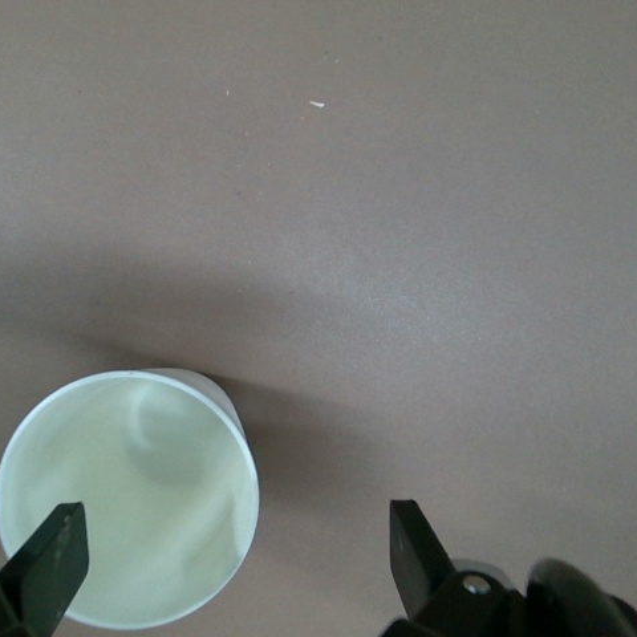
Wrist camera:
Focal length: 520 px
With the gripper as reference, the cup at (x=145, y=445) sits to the left.
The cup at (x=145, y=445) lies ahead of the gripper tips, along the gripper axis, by 6.4 cm.
